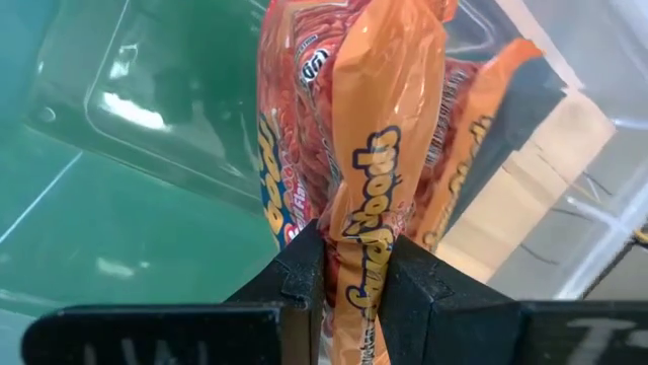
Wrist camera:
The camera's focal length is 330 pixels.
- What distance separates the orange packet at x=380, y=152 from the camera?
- 7.3 cm.
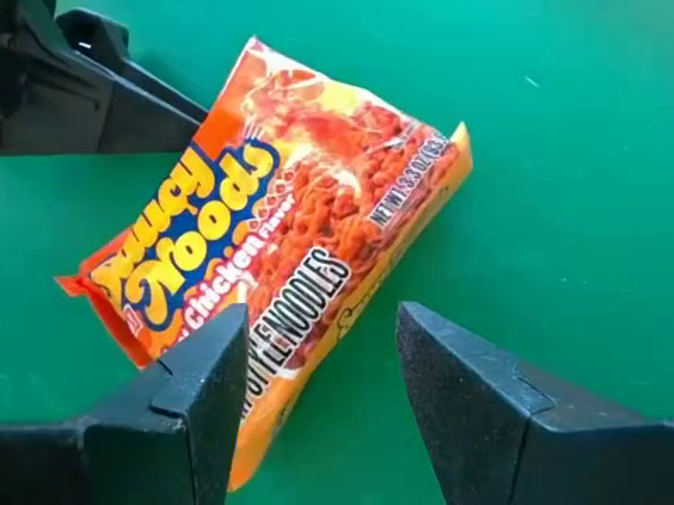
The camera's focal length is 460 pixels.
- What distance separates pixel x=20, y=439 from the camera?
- 3.3 cm.
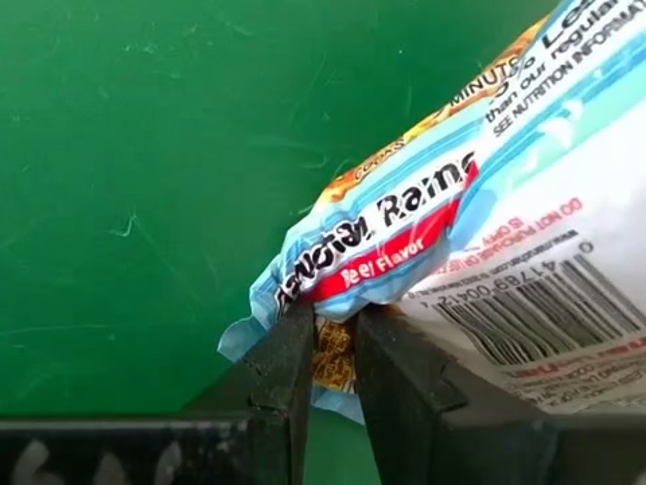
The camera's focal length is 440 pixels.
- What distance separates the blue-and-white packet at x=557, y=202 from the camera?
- 7.7 cm.
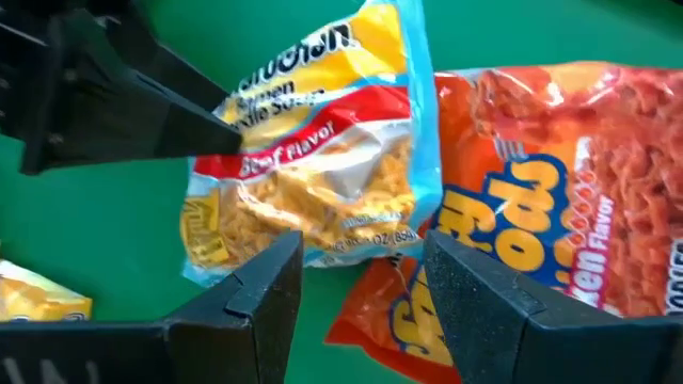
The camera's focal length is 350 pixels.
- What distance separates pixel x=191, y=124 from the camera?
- 16.1 cm.
